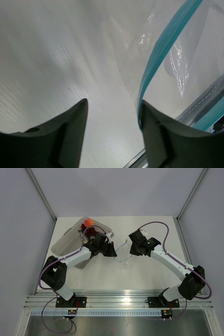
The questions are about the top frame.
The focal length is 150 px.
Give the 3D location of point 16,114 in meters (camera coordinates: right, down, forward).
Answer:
(-0.129, 0.041, 0.201)

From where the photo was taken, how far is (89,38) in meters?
0.228

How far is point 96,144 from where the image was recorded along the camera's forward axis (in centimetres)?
27.2

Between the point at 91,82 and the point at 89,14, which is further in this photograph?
the point at 91,82

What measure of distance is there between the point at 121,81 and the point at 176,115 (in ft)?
0.631

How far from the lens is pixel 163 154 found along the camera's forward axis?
0.076m

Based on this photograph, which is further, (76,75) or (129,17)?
(129,17)

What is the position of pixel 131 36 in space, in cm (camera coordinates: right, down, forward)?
(3.5, -8.4, 26.2)

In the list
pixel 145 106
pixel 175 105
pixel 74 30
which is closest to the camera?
pixel 145 106

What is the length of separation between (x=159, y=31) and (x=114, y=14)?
10.4cm

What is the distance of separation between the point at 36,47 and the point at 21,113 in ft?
0.303

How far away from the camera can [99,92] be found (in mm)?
254

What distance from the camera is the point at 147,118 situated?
0.113m

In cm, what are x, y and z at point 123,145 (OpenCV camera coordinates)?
(2.5, 12.7, 30.4)

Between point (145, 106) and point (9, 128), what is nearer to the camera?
point (145, 106)

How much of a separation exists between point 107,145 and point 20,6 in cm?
25.7

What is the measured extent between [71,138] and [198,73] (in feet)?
1.257

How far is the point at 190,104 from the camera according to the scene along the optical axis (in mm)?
389

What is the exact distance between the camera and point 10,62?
0.187 metres

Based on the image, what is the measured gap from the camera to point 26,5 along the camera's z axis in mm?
183

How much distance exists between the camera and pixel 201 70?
15.04 inches

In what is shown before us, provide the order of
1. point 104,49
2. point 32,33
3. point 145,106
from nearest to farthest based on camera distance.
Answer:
point 145,106
point 32,33
point 104,49

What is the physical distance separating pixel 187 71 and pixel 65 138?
1.143ft
